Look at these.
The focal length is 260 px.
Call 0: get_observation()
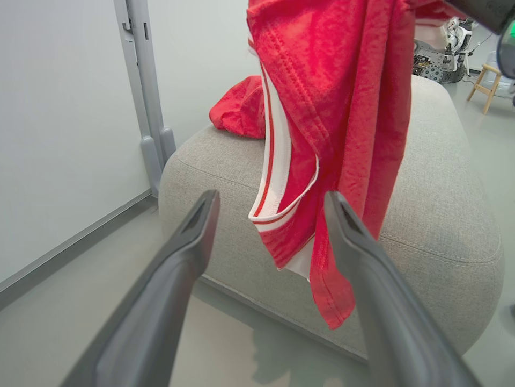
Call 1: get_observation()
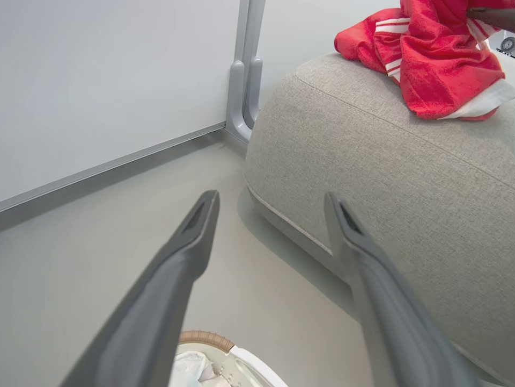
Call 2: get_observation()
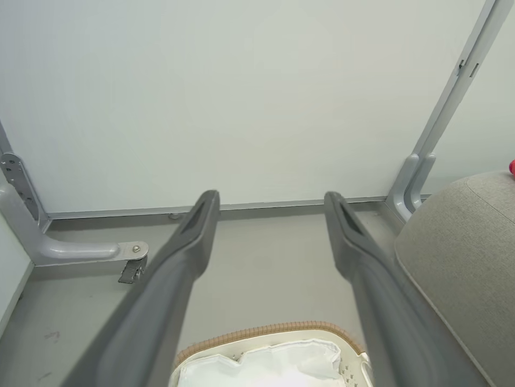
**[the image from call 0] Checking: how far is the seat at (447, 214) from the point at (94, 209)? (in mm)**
approximately 713 millimetres

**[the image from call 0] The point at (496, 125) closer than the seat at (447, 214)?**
no

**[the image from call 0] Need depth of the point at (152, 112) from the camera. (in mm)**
approximately 691 millimetres

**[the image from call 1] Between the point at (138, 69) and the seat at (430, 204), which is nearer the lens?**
the seat at (430, 204)

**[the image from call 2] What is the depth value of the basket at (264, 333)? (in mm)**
approximately 395 millimetres

